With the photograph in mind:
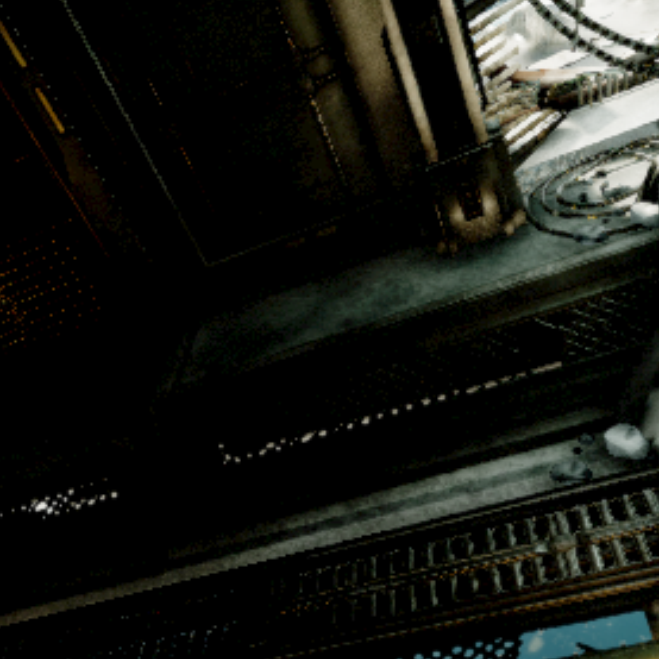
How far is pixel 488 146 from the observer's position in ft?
12.7

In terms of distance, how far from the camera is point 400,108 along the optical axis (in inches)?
161

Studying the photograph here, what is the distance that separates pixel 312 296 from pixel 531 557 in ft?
6.65

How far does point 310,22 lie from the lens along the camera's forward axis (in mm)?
3961

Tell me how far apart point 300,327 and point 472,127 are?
1.28m

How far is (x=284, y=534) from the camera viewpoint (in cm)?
337

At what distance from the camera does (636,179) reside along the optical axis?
389 cm

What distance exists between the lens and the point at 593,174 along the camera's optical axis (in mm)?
4120

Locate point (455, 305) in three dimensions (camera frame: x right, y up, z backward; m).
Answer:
(0.58, 0.08, -3.59)

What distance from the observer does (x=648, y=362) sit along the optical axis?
3214 mm

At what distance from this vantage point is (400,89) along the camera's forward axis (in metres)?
3.94

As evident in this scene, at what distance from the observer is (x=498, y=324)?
350cm

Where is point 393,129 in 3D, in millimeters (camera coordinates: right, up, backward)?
(328, 960, -4150)

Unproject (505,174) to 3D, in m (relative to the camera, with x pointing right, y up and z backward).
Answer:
(0.85, 0.70, -3.91)

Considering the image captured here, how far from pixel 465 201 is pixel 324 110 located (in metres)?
0.86
